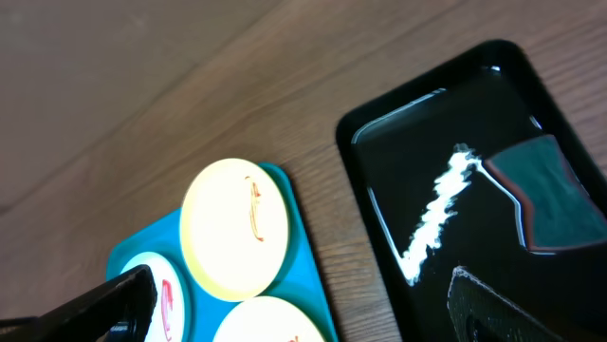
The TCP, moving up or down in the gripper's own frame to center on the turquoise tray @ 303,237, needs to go 15 centimetres down.
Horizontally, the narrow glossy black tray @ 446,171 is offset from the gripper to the right.
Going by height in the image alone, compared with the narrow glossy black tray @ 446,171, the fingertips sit lower.
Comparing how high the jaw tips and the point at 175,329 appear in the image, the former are higher.
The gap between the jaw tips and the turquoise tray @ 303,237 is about 28 centimetres.
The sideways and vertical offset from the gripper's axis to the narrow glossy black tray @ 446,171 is 15 centimetres right and 6 centimetres down.
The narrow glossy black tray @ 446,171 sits 31 centimetres from the camera.
